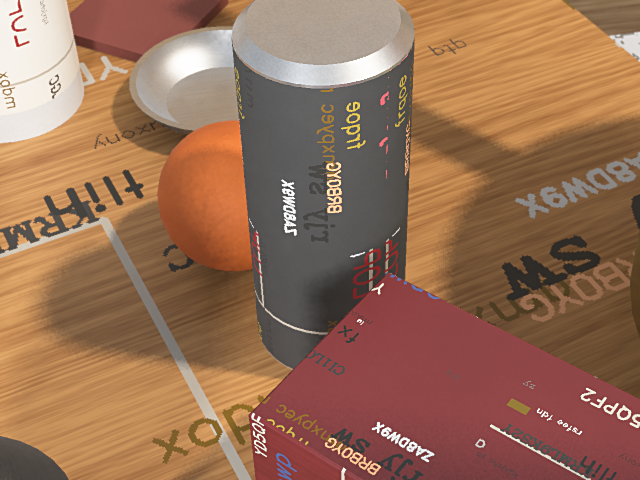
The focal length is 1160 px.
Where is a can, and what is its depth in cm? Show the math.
Pixel: (322, 158)
Opposite edges: (245, 185), (408, 185)
Apparent span = 408 - 245 = 163 px
Physical span ≈ 5.1 cm
Depth = focal length · physical span / apparent span = 1160 · 5.1 / 163 = 36.3 cm
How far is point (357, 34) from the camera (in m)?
0.328
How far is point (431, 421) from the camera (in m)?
0.299
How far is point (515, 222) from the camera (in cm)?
46.6
